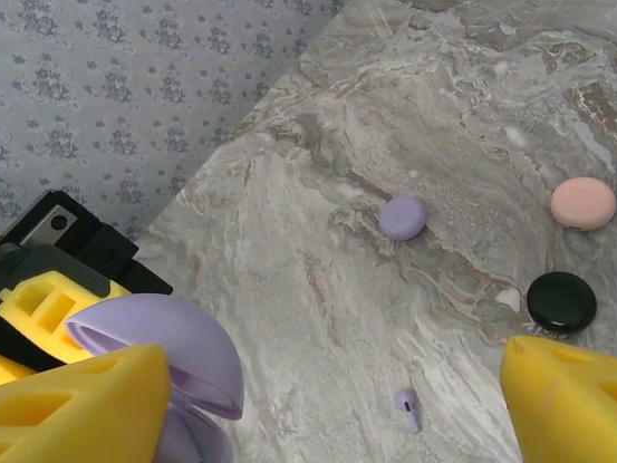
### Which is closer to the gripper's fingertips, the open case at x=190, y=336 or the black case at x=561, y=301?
the open case

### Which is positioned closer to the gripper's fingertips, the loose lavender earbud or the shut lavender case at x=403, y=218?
the loose lavender earbud

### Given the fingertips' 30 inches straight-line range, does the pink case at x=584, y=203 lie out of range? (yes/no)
no

